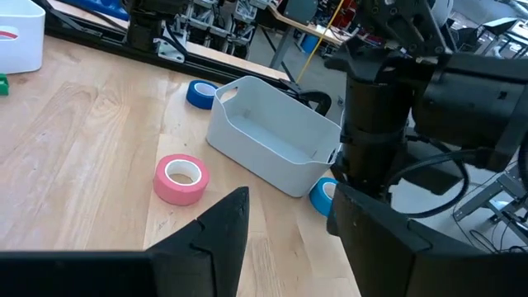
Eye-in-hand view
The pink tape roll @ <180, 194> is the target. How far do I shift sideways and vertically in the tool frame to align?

Left: 10.7 cm and down: 9.5 cm.

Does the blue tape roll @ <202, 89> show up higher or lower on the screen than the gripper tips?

Higher.

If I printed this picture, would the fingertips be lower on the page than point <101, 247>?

No.

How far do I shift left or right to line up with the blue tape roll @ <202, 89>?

Left: 12.6 cm.

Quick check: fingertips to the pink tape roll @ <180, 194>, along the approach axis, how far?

Approx. 16.5 cm.

